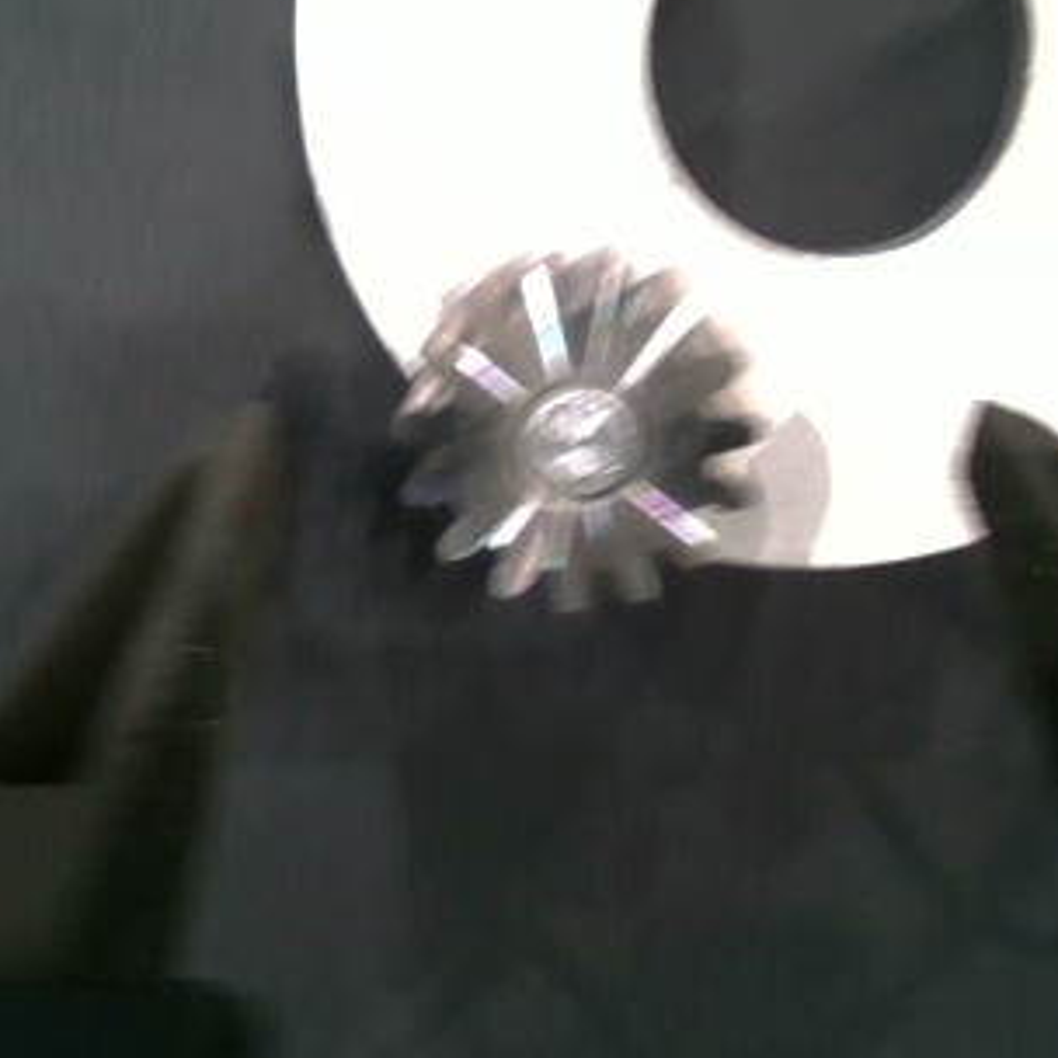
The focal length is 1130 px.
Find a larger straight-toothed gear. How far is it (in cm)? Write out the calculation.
Pixel: (572, 415)
Edges: (549, 258), (597, 579)
Apparent size = √((597 - 549)² + (579 - 258)²) = 325 px
Actual size ≈ 4.0 cm
Distance from the camera = focal length × actual size / apparent size = 1130 × 4.0 / 325 = 13.9 cm
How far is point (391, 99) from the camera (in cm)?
14.7
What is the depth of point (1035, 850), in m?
0.182
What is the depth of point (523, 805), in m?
0.185
